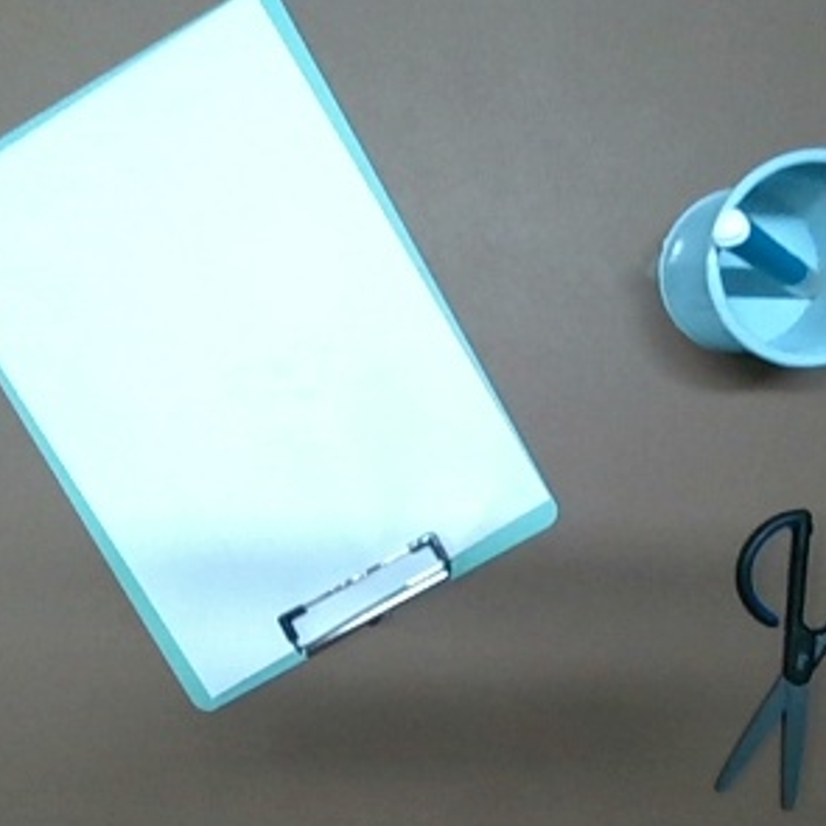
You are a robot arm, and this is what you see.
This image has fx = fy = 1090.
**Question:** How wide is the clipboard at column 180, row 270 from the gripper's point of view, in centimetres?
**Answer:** 22.2cm.

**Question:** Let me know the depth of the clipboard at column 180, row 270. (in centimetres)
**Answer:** 55.4cm.

